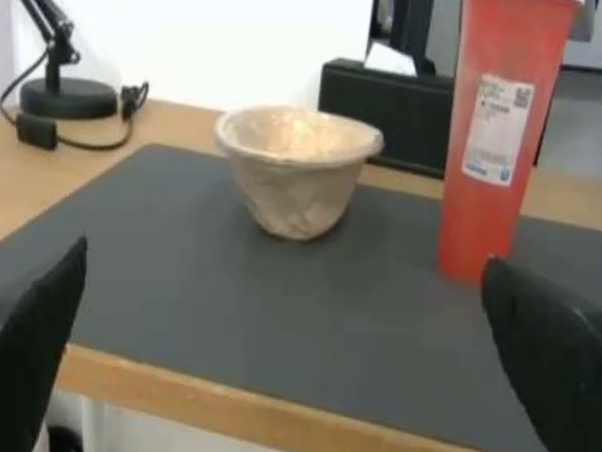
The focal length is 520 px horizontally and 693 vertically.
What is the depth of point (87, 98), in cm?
74.9
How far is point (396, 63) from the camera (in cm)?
75.2
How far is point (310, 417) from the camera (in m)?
0.276
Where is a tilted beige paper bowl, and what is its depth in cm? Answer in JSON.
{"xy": [299, 168], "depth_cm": 39.8}
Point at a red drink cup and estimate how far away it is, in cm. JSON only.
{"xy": [506, 115], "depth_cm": 38.1}
